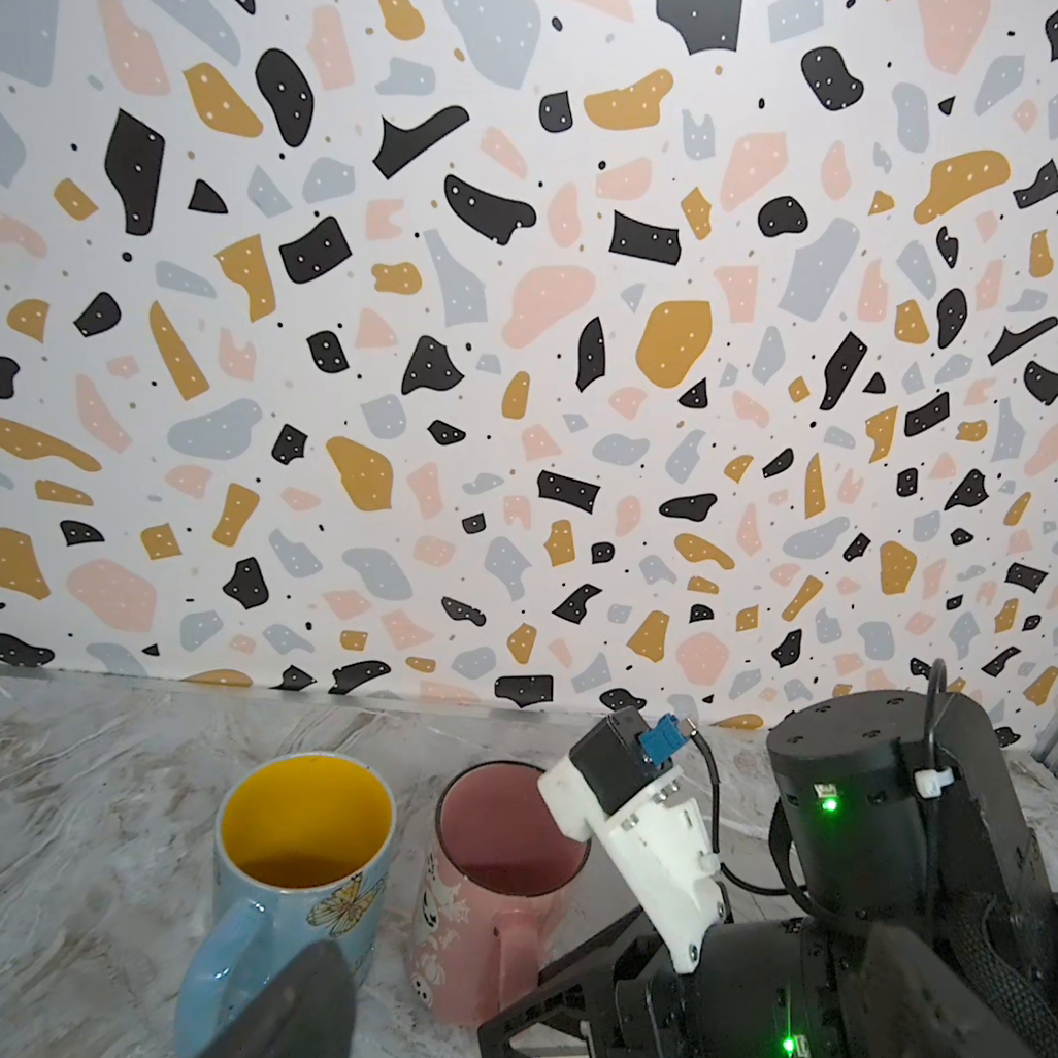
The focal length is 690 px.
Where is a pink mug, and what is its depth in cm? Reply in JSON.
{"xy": [502, 867], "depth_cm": 43.4}
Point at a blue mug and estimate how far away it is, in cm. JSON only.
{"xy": [309, 816], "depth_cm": 39.0}
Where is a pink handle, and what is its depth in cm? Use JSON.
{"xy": [516, 927], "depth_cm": 34.3}
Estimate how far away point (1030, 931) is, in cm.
21.3
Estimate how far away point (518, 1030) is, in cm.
28.7
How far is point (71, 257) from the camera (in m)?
0.421
